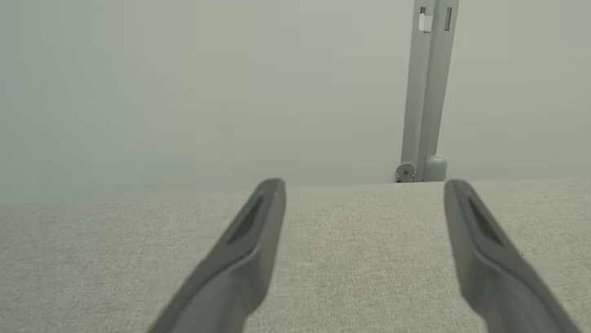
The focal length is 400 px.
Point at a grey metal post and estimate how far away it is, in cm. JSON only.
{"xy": [432, 53], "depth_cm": 63.9}
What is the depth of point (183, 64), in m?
0.59
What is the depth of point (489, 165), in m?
0.76
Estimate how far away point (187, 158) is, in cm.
66.5
